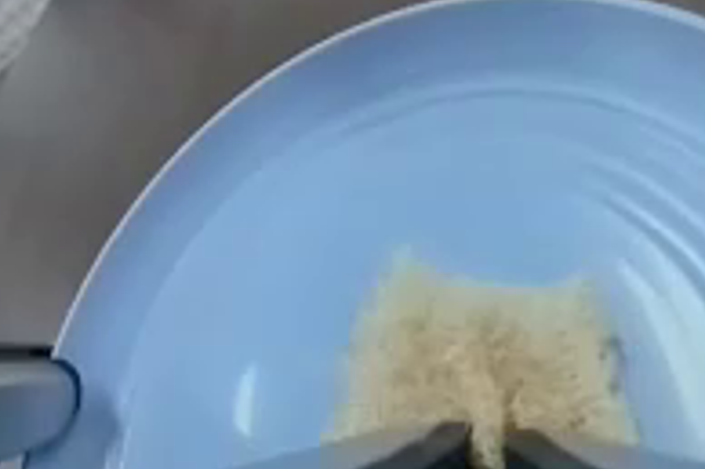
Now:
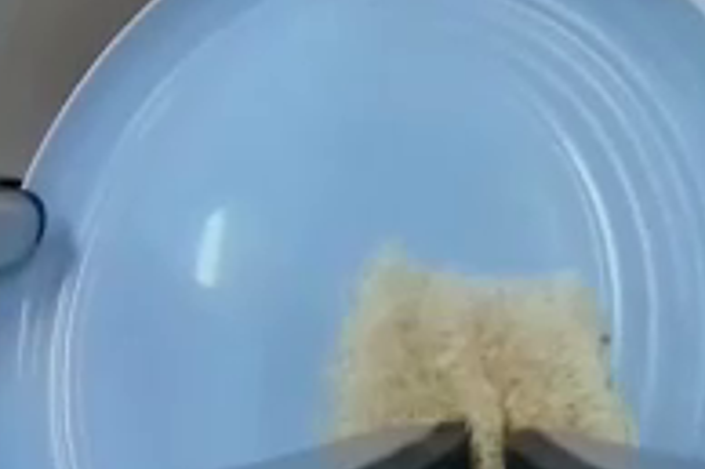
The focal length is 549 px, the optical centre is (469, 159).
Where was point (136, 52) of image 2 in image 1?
[166, 207]
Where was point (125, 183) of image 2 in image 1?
[165, 350]
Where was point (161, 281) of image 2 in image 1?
[219, 458]
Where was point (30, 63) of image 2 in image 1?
[43, 225]
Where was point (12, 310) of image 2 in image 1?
out of view
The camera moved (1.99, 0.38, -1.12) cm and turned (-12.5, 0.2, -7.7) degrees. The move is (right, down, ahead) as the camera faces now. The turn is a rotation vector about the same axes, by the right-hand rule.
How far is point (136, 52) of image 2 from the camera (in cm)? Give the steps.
Same point in image 1: (166, 207)
Lens distortion: too large to triangulate
Estimated depth ≈ 19.0 cm
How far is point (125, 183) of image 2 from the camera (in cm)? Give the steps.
Same point in image 1: (165, 350)
Lens distortion: too large to triangulate
Estimated depth ≈ 18.9 cm
